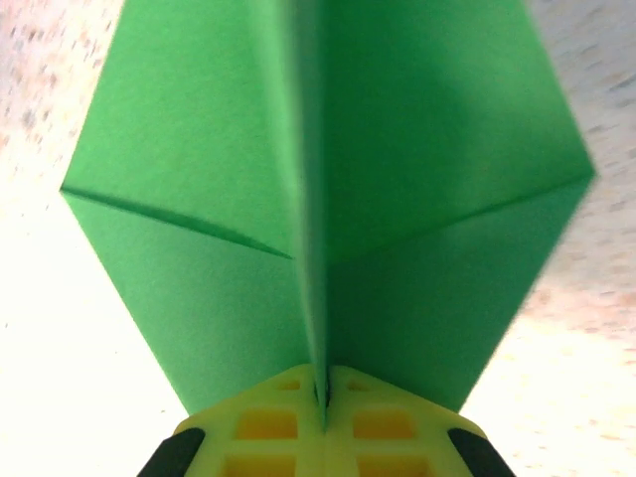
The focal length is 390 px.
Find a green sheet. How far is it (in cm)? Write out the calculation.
Position in the image: (345, 183)
Edge pixels: (72, 207), (574, 207)
Size in pixels = 574 - 72 = 502 px
Physical size ≈ 9.7 cm
Depth = focal length * physical size / size in pixels = 390 * 9.7 / 502 = 7.5 cm
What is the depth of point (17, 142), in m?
0.16
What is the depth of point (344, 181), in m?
0.07
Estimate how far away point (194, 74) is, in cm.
7.3
